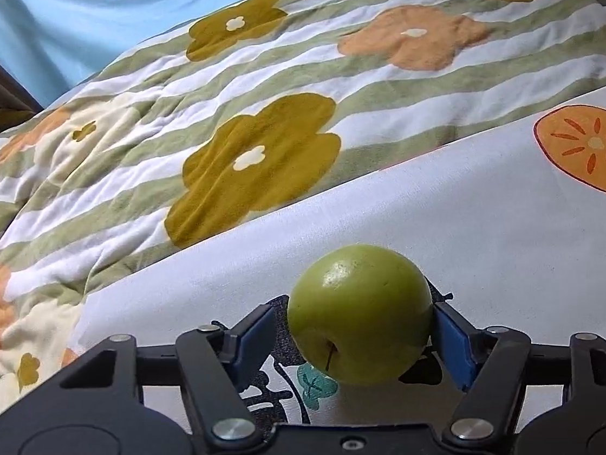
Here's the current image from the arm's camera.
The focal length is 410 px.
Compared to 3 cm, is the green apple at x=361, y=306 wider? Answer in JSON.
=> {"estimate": true}
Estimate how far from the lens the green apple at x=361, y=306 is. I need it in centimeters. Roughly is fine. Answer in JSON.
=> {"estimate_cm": 13}
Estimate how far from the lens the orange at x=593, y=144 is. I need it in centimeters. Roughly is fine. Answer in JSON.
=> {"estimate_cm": 22}
